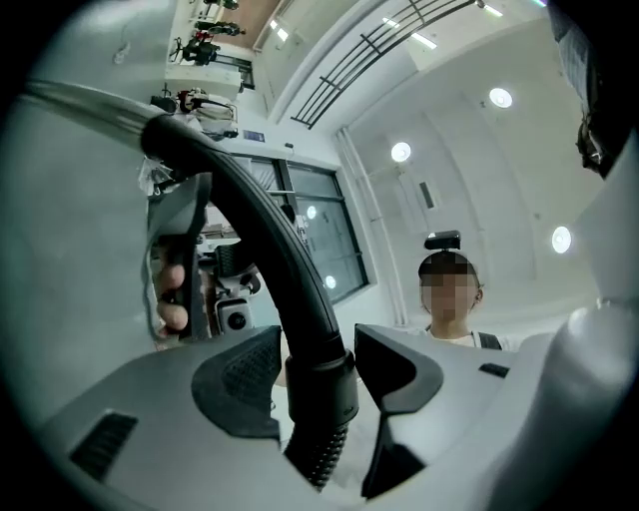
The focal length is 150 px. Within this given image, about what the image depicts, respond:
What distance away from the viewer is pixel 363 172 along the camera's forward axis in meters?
4.020

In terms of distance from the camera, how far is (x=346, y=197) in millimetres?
4302

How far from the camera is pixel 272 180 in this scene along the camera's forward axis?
3160 millimetres

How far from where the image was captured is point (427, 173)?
3.279 metres

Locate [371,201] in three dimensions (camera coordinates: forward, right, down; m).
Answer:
(3.997, 1.515, -1.447)

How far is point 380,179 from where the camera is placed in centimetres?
422.2

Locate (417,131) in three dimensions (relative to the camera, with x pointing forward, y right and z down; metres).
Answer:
(3.057, 2.759, -3.357)

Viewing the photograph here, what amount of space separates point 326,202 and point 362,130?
2.991 metres

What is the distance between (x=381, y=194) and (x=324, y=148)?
87.12 inches

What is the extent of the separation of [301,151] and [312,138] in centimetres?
86.2

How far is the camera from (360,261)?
14.178ft

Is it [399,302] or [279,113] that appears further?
[399,302]

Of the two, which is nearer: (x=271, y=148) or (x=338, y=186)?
(x=271, y=148)

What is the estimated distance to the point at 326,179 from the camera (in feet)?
14.347

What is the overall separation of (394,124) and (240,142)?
431.8 cm

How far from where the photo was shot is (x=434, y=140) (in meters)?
2.841

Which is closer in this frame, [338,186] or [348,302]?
[348,302]

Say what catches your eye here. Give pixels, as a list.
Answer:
- bent handle tube [261, 231]
- smooth cuff [324, 384]
- metal wand [81, 105]
